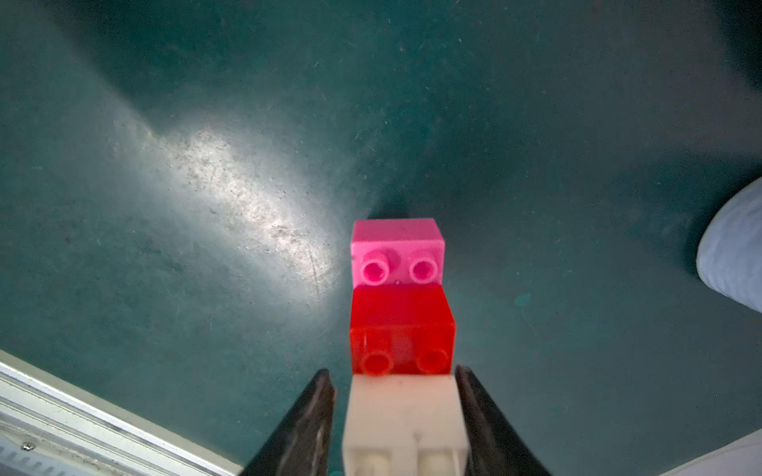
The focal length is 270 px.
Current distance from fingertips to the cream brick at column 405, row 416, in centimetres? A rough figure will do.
Looks like 2 centimetres.
